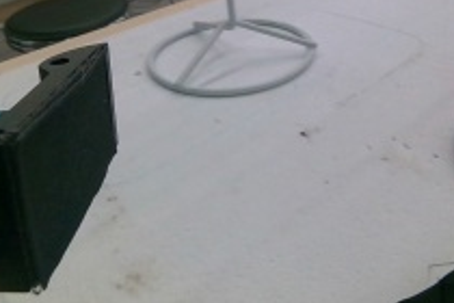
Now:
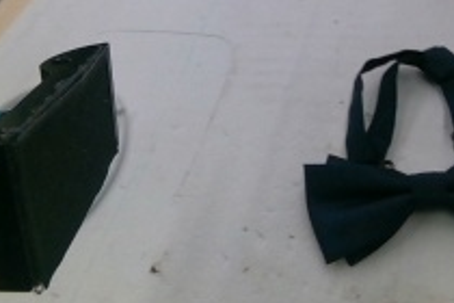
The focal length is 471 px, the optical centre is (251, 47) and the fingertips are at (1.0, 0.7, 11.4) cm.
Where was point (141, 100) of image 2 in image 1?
[330, 49]
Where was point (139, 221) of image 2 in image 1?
[302, 106]
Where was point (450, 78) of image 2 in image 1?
out of view
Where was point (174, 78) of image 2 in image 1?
[362, 46]
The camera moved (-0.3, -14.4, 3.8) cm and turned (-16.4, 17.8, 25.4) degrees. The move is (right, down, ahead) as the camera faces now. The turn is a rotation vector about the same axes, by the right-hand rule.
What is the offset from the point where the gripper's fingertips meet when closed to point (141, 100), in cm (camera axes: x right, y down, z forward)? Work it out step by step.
Same point in image 1: (330, 49)
Lens distortion: small
Corrected for the turn = (330, 49) rotated by (16.4, -17.8, -25.4) degrees = (148, -89)
Disparity in y = -89 - 100 = -189 px
Pixels from centre = -89 - 47 = -136 px
Depth = (focal length * move down - pixels from centre * move ahead) / disparity = (471 * (-14.4) - (-136) * 3.8) / (-189) = (-6782.4 - (-516.8)) / (-189) = -6265.6 / (-189) = 33.2 cm
Right of the camera = (x - centre x) * depth / focal length = (141 - 251) * 33.2 / 471 = -7.8 cm
Down from the camera = (y - centre y) * depth / focal length = (100 - 47) * 33.2 / 471 = 3.7 cm
Offset = (right, down, depth) - fingertips = (-7.8, 3.7, 33.2) - (1.0, 0.7, 11.4) = (-8.8, 3.0, 21.8) cm
Would the fingertips close on that exact spot? no
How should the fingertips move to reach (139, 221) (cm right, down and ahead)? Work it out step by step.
Same point in image 1: (302, 106)
Lens distortion: small
Corrected for the turn = (302, 106) rotated by (16.4, -17.8, -25.4) degrees = (148, -22)
Disparity in y = -22 - 221 = -243 px
Pixels from centre = -22 - 47 = -69 px
Depth = (focal length * move down - pixels from centre * move ahead) / disparity = (471 * (-14.4) - (-69) * 3.8) / (-243) = (-6782.4 - (-262.2)) / (-243) = -6520.2 / (-243) = 26.8 cm
Right of the camera = (x - centre x) * depth / focal length = (139 - 251) * 26.8 / 471 = -6.4 cm
Down from the camera = (y - centre y) * depth / focal length = (221 - 47) * 26.8 / 471 = 9.9 cm
Offset = (right, down, depth) - fingertips = (-6.4, 9.9, 26.8) - (1.0, 0.7, 11.4) = (-7.4, 9.2, 15.4) cm
Would the fingertips close on that exact spot? no
